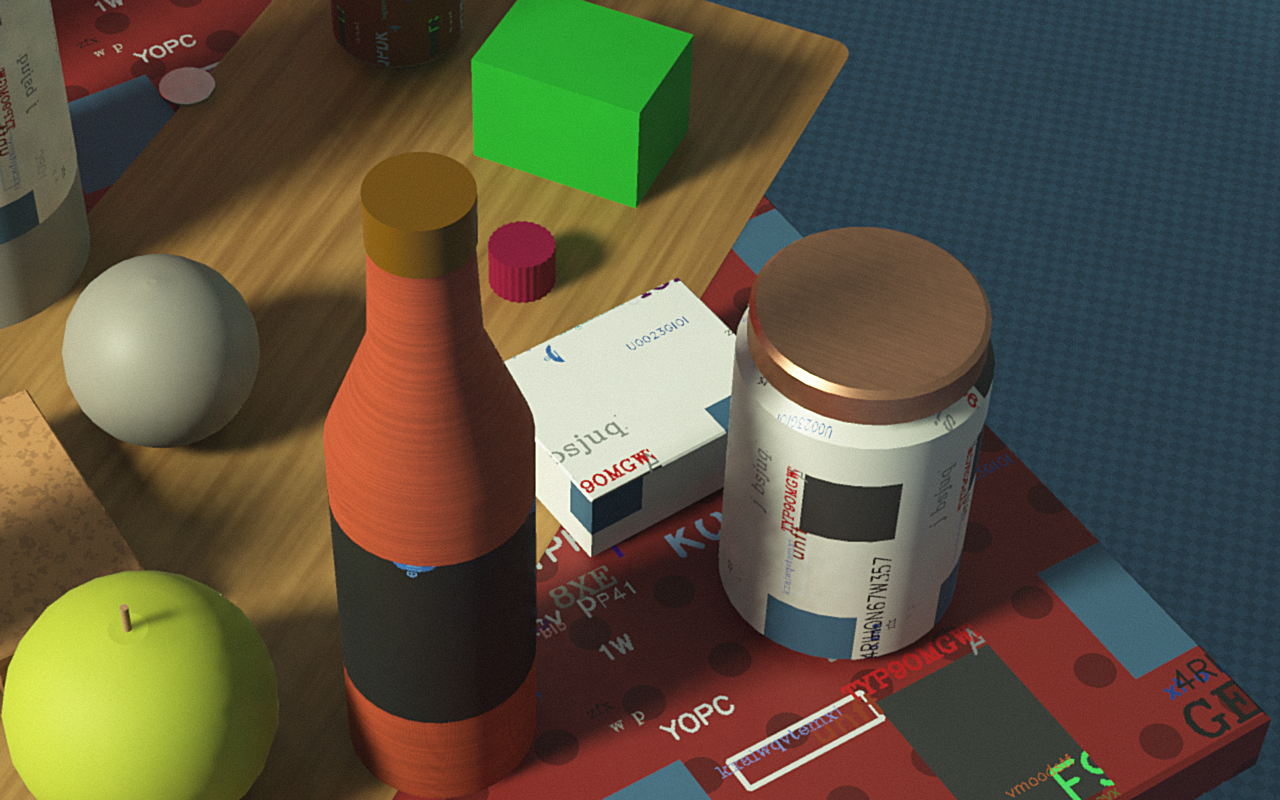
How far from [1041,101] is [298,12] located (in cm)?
120.9

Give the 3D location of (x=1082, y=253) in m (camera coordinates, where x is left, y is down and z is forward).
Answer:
(-0.345, -0.114, 2.084)

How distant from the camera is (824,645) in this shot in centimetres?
86.7

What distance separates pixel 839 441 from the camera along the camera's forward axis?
796mm

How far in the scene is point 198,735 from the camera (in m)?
0.78

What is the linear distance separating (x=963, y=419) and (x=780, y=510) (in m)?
0.07

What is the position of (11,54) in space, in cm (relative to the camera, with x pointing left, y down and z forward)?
(21.0, -11.6, 89.4)

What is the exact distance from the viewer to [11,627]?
85.0cm

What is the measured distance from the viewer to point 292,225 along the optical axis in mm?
1010

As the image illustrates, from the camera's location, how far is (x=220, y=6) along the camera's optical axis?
1098 mm

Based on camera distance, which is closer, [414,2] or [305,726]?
[305,726]

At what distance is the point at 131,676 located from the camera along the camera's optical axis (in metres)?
0.77

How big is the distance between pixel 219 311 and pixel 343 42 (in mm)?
208

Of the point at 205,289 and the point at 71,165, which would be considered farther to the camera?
the point at 71,165

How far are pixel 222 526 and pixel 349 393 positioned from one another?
7.51 inches

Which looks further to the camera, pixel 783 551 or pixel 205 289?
pixel 205 289

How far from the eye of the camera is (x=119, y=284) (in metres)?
0.90
